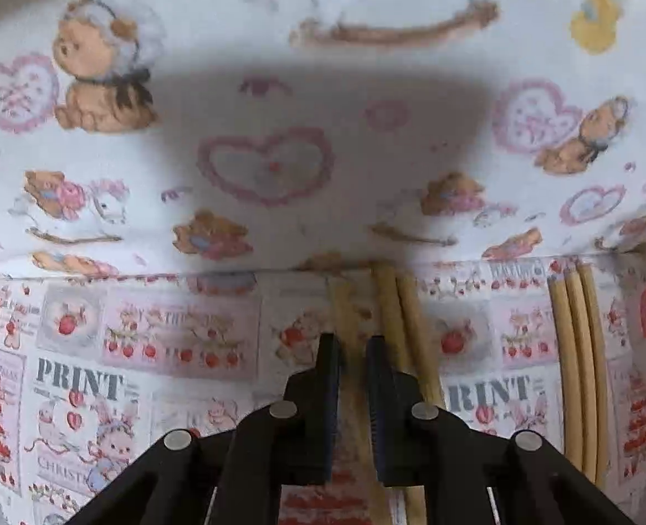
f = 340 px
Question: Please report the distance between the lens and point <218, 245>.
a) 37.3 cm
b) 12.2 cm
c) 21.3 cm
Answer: b

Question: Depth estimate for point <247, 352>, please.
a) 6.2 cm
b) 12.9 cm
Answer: b

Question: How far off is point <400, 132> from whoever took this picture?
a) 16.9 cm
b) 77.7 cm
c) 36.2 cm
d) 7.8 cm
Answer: d

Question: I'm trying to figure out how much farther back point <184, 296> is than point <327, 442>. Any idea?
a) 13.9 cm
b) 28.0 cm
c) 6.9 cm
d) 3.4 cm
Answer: c

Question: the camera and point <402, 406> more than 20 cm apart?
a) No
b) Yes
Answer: a

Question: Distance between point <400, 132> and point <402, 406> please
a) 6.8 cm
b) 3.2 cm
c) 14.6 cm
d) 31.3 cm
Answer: a

